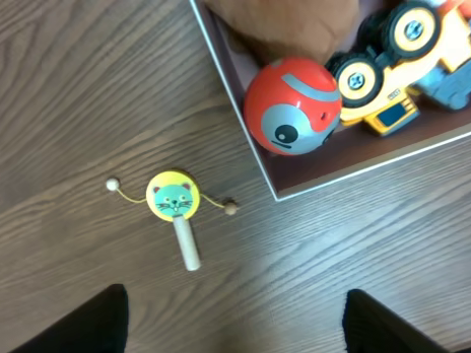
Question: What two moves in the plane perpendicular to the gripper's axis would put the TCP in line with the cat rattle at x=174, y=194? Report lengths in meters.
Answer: left: 0.058m / down: 0.071m

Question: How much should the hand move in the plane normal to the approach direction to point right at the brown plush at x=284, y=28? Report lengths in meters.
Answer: right: 0.027m / up: 0.069m

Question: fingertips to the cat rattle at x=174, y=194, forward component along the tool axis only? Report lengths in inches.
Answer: 7.8in

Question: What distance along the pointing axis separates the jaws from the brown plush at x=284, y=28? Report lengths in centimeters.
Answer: 13.7cm

